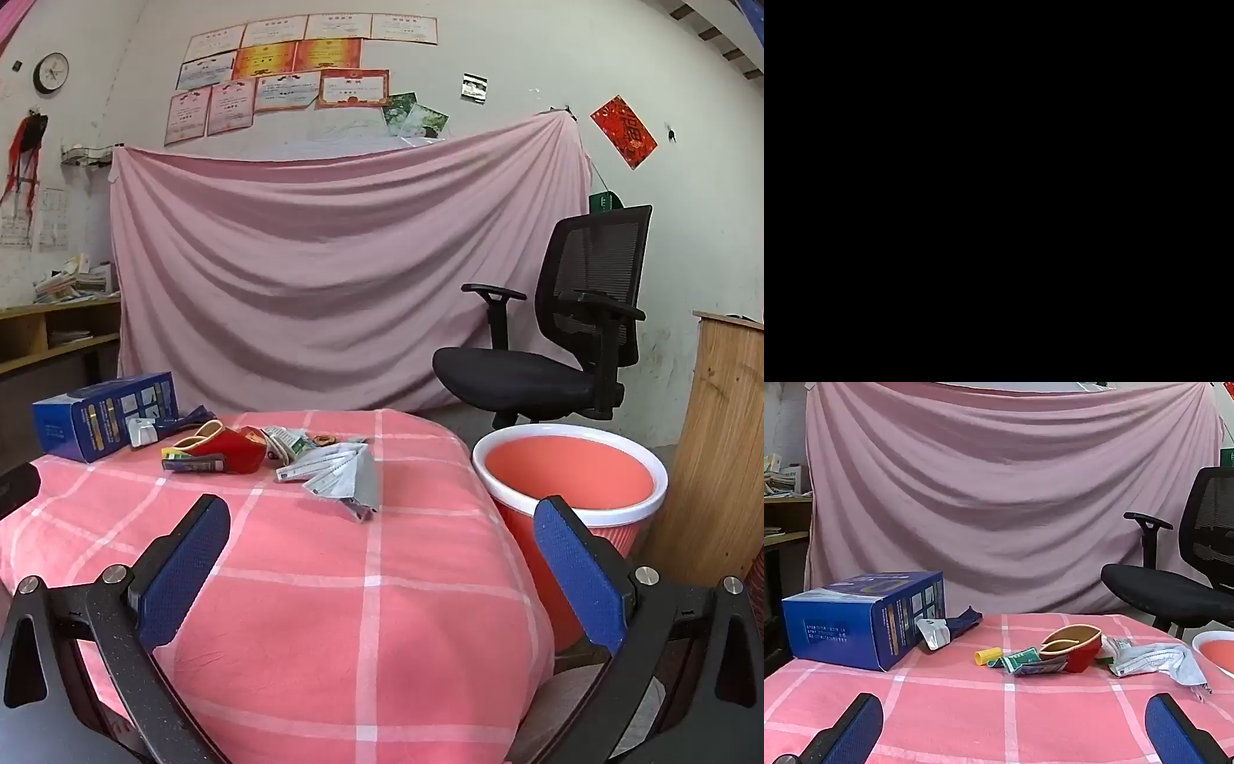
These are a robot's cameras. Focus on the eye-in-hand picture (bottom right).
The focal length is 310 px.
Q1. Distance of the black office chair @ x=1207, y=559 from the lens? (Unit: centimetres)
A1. 103.1 cm

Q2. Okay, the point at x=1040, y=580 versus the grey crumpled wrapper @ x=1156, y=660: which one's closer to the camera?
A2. the grey crumpled wrapper @ x=1156, y=660

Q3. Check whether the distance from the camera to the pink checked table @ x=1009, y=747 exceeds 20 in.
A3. no

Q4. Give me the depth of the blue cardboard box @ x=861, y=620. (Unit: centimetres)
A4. 28.2 cm

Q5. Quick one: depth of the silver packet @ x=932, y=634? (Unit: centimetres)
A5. 35.6 cm

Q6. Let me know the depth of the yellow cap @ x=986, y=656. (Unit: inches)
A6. 13.1 in

